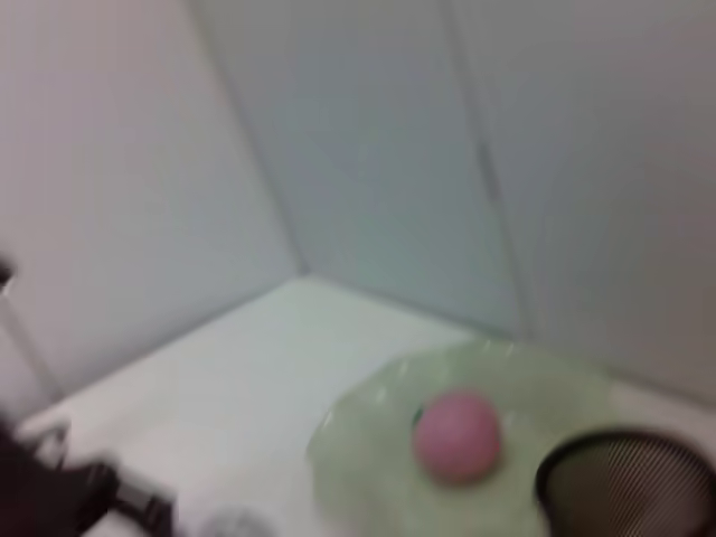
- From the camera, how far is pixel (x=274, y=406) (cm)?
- 65.2 cm
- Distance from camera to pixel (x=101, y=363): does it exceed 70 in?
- Nope
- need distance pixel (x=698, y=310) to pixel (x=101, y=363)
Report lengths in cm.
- 68.8 cm
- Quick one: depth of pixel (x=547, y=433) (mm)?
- 496 mm
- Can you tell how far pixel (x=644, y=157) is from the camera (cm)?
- 43.1 cm
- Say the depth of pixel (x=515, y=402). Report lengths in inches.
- 20.6 in
